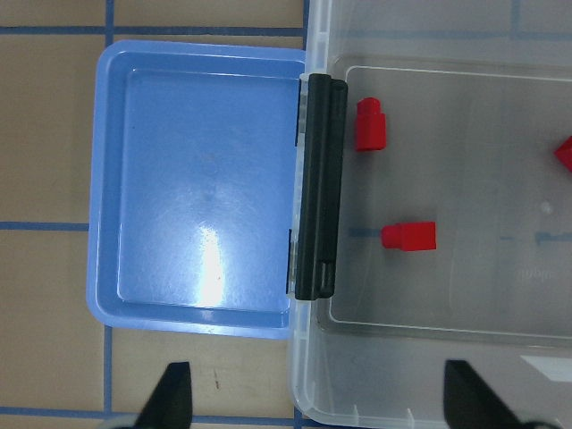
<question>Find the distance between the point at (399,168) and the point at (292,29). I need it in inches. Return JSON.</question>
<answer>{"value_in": 8.3}</answer>
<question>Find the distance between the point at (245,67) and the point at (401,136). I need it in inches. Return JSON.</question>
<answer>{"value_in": 7.9}</answer>
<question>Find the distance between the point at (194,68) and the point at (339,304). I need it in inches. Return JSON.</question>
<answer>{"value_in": 13.0}</answer>
